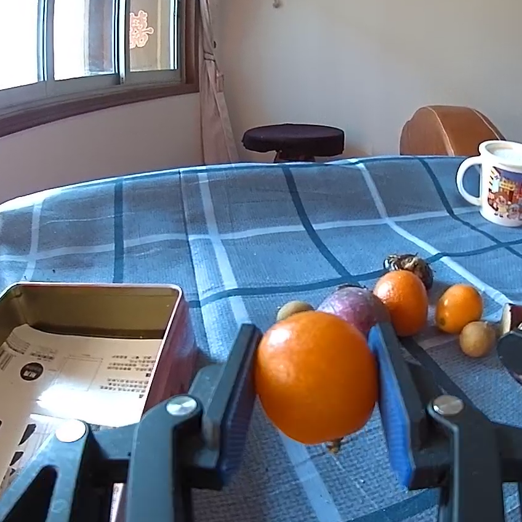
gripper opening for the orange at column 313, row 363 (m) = 0.033
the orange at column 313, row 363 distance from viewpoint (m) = 0.094
